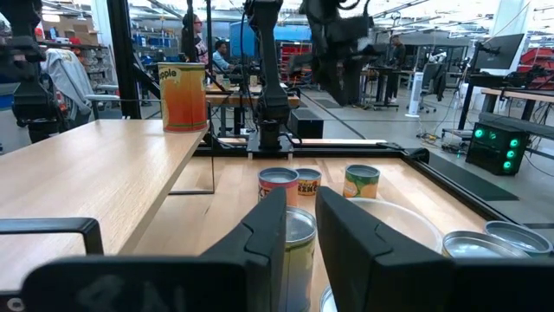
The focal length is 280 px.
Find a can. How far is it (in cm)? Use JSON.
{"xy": [182, 74], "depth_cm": 42.0}
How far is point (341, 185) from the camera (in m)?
0.61
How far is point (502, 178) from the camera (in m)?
3.01
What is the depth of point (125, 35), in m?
0.66
